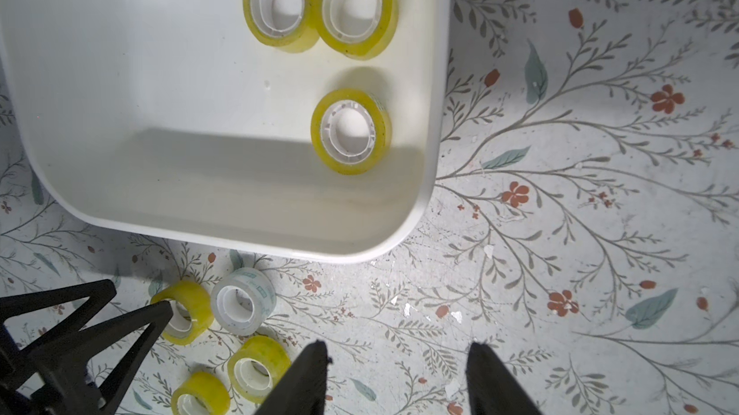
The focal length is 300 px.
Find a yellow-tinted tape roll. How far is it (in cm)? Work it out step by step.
Location: (263, 352)
Edges: (236, 391), (277, 342)
Apparent span = sqrt((277 - 236)^2 + (391 - 342)^2) = 64 px
Actual span ≈ 5.1 cm
Depth = focal length * actual span / apparent span = 300 * 5.1 / 64 = 23.9 cm
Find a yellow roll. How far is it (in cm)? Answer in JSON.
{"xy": [187, 297], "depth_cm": 24.8}
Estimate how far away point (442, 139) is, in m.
0.192
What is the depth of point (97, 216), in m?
0.184
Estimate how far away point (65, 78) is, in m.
0.183
